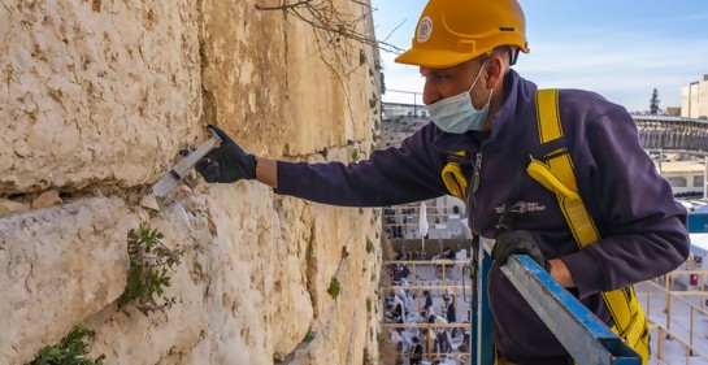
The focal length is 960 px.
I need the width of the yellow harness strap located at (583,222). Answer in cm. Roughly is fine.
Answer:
5 centimetres
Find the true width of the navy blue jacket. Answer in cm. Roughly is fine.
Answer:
53 centimetres
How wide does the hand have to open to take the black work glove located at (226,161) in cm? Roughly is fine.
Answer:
10 centimetres
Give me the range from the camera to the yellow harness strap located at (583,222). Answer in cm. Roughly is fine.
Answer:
186 centimetres
